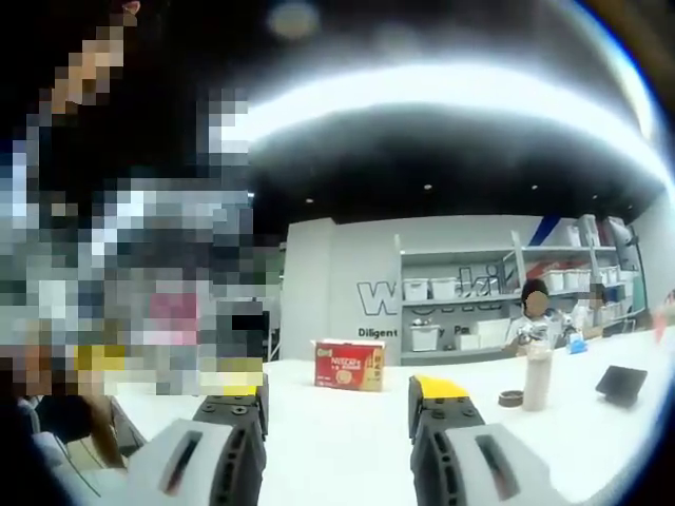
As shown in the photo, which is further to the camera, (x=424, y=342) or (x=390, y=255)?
(x=390, y=255)

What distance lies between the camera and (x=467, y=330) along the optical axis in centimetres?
254.3

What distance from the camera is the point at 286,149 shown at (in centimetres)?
210.4

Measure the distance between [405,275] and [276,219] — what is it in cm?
218.6

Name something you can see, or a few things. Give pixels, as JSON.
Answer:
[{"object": "bottle", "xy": [538, 380]}]

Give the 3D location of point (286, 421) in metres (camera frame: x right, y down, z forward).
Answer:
(-0.120, 0.340, 0.422)

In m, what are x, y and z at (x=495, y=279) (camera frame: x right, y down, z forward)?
(2.188, 0.096, 2.573)

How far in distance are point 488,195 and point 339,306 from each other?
2715 millimetres

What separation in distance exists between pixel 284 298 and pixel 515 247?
315.9 cm

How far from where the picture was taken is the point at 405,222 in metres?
3.222

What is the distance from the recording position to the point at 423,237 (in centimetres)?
307.1

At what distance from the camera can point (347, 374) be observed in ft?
2.389

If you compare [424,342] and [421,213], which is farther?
[421,213]

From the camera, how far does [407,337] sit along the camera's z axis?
2455 mm

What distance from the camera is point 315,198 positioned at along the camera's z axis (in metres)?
2.973

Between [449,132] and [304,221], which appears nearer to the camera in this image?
[449,132]

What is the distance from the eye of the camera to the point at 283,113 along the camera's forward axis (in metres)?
1.445

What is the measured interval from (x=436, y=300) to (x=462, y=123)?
190.2 centimetres
